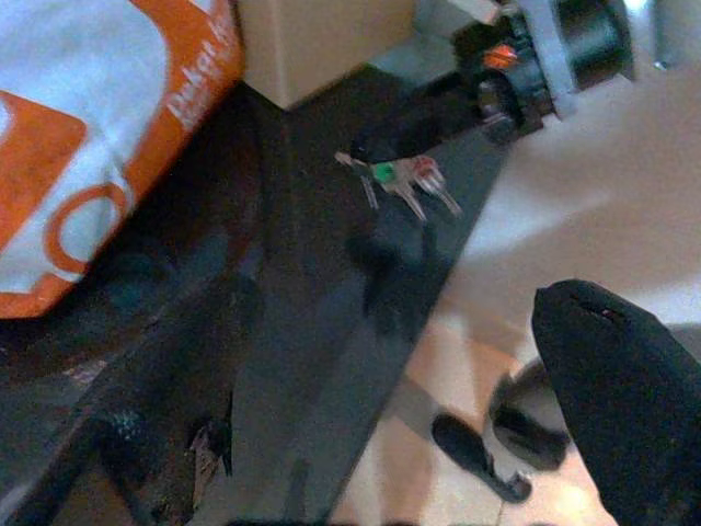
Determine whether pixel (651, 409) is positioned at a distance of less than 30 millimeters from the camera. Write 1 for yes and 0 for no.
0
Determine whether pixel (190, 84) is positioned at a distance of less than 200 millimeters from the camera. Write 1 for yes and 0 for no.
0
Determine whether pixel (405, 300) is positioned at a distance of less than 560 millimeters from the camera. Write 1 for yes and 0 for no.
1
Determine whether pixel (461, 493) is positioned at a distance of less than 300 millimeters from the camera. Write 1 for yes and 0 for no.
0
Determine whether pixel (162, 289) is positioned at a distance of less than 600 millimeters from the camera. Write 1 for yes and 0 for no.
1
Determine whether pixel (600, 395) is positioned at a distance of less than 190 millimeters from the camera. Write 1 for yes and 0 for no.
1
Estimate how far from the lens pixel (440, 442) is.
771 millimeters.
